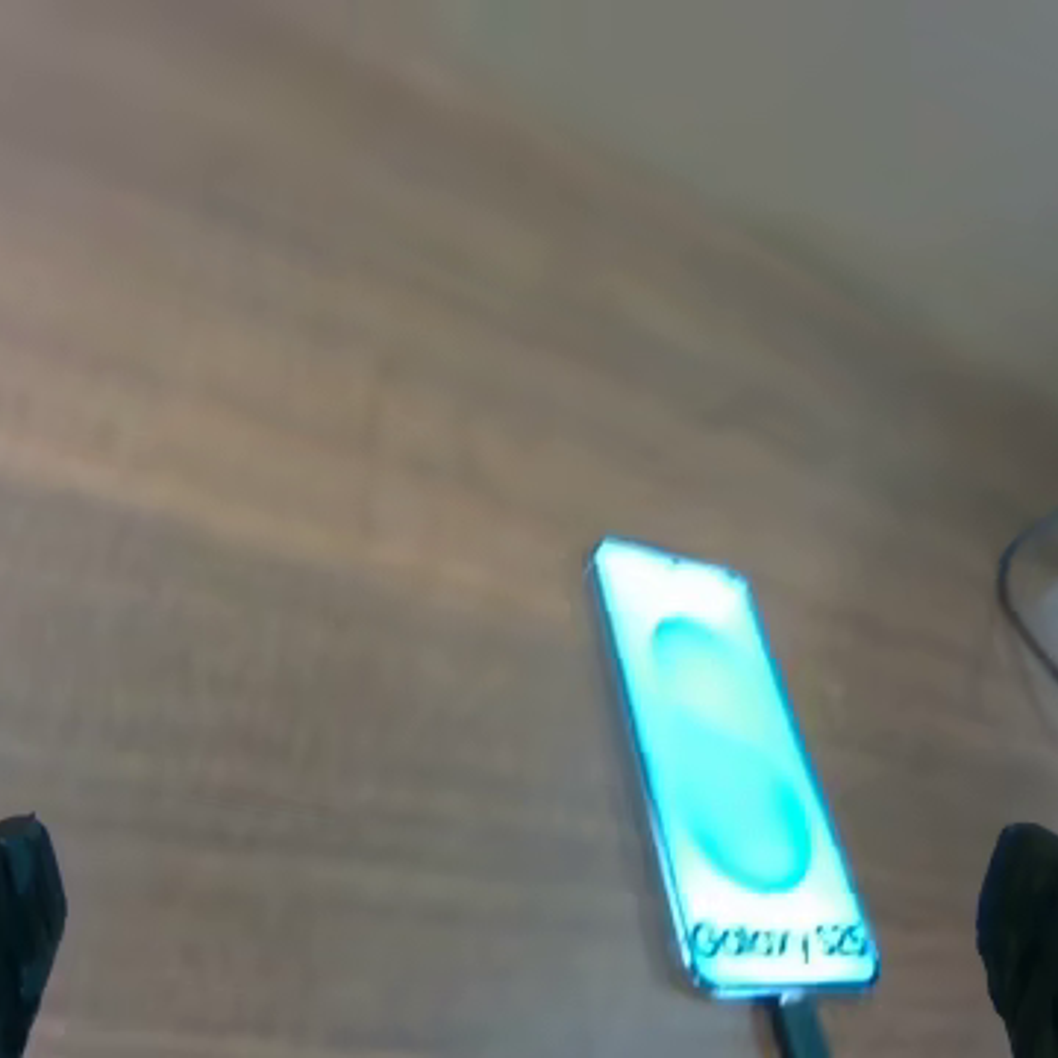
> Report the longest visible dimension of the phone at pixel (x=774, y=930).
14.5 centimeters.
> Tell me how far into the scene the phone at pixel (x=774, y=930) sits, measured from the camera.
26.1 centimeters.
